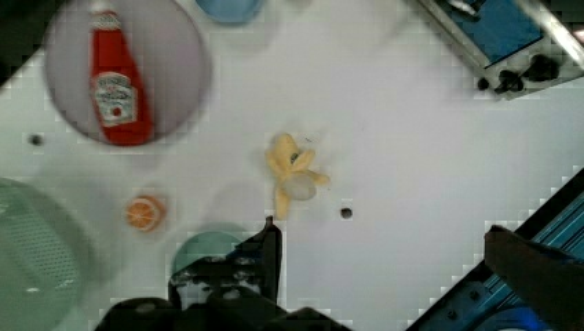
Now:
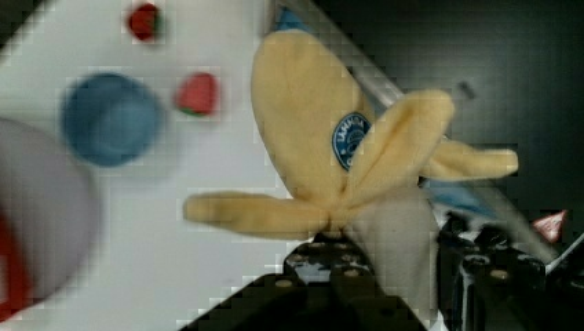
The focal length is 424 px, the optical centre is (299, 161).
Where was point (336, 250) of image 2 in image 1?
on the gripper
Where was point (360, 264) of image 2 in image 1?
on the gripper
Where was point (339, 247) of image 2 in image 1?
on the gripper
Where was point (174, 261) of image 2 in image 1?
out of view
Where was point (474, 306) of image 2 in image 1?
on the gripper
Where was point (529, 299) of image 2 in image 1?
on the gripper
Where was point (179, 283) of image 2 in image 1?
out of view
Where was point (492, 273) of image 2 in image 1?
on the gripper
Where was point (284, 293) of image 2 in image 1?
on the gripper
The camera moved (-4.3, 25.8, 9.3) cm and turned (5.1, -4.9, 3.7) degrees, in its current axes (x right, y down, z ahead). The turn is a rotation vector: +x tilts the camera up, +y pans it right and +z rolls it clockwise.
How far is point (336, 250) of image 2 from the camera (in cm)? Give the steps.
Match in image 1: it moves with the camera, so can't triangulate
Depth by eye ≈ 13.8 cm
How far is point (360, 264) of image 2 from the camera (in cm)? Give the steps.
Match in image 1: it moves with the camera, so can't triangulate
Depth by eye ≈ 12.3 cm
